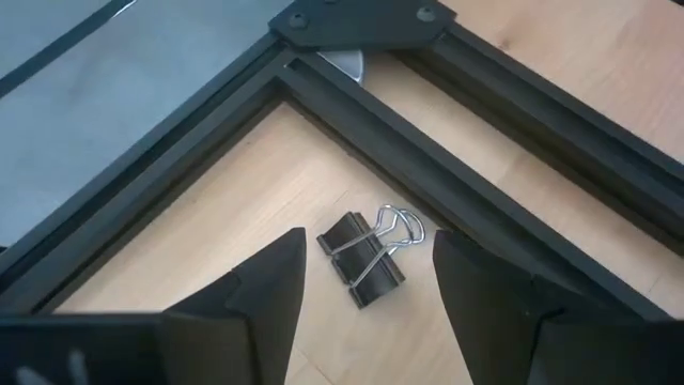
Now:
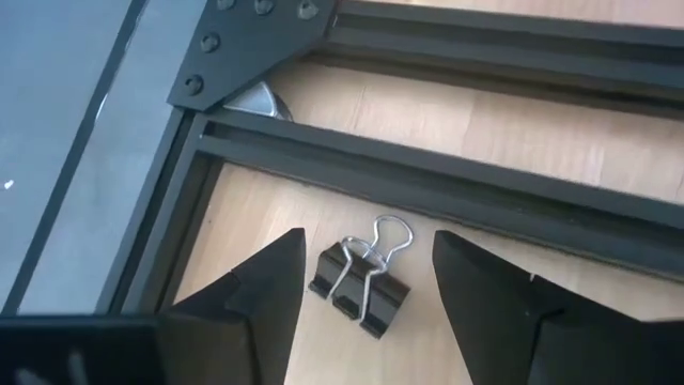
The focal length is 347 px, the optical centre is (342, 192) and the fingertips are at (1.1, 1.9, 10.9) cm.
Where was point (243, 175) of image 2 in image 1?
[295, 119]
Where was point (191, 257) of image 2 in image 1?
[215, 164]
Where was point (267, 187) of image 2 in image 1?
[315, 140]
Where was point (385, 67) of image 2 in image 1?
[460, 95]
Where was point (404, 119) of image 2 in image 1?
[457, 142]
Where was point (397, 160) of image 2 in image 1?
[446, 167]
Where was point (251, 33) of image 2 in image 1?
[370, 8]
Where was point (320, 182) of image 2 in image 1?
[370, 154]
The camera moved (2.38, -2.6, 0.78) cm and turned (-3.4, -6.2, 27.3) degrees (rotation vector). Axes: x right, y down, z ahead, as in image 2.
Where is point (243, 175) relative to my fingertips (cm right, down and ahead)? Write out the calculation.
Match in image 1: (295, 119)
Lens distortion: small
With the camera's turn undone = (295, 119) rotated by (3.4, 6.2, -27.3) degrees = (298, 120)
Shift in x = 298 - 243 = 55 px
Pixels from centre = 298 - 342 = -44 px
Depth = (focal length * move right - pixels from centre * move ahead) / shift = (347 * 2.38 - (-44) * 0.78) / 55 = (825.86 - (-34.32)) / 55 = 860.18 / 55 = 15.6 cm
Right of the camera = (x - centre x) * depth / focal length = (243 - 342) * 15.6 / 347 = -4.5 cm
Down from the camera = (y - centre y) * depth / focal length = (175 - 192) * 15.6 / 347 = -0.8 cm
Offset = (right, down, depth) - fingertips = (-4.5, -0.8, 15.6) - (1.1, 1.9, 10.9) = (-5.6, -2.7, 4.7) cm
If I closed now, would that point be between the fingertips? no
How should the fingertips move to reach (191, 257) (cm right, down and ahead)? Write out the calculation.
Match in image 1: (215, 164)
Lens distortion: small
With the camera's turn undone = (215, 164) rotated by (3.4, 6.2, -27.3) degrees = (251, 196)
Shift in y = 196 - 257 = -61 px
Pixels from centre = 196 - 192 = 4 px
Depth = (focal length * move down - pixels from centre * move ahead) / shift = (347 * (-2.6) - 4 * 0.78) / (-61) = (-902.2 - 3.12) / (-61) = -905.32 / (-61) = 14.8 cm
Right of the camera = (x - centre x) * depth / focal length = (191 - 342) * 14.8 / 347 = -6.4 cm
Down from the camera = (y - centre y) * depth / focal length = (257 - 192) * 14.8 / 347 = 2.8 cm
Offset = (right, down, depth) - fingertips = (-6.4, 2.8, 14.8) - (1.1, 1.9, 10.9) = (-7.5, 0.9, 3.9) cm
If I closed now, would that point be between the fingertips? no
